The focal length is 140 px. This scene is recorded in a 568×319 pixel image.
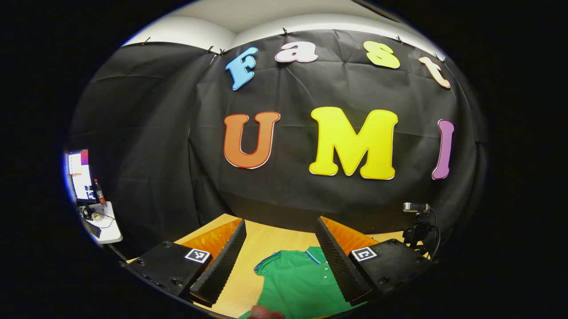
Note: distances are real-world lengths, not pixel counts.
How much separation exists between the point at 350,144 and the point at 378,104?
0.241m

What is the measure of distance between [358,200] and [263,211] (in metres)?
0.430

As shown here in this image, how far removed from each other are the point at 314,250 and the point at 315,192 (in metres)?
0.276

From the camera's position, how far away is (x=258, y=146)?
2.061ft

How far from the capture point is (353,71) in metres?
0.458

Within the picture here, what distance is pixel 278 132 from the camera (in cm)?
59.5

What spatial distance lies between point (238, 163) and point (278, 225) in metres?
0.402

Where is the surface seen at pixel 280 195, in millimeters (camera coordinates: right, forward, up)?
(-14, 594, -160)

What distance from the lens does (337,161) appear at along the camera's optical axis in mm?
517

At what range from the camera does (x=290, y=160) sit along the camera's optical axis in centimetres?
58.0

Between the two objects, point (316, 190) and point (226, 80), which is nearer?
point (316, 190)

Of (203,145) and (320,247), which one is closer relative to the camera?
(320,247)

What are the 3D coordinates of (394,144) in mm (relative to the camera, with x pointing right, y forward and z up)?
(443, 434, 82)

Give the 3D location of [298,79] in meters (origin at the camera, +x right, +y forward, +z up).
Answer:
(0.072, 0.553, 0.441)

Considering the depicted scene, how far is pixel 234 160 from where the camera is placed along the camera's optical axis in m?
0.672

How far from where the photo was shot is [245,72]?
657 millimetres

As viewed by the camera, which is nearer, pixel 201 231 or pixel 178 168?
pixel 201 231

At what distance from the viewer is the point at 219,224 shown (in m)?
0.606

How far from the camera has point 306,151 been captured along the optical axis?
558mm

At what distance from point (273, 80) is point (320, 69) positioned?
244mm

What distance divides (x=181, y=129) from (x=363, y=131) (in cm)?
99.5
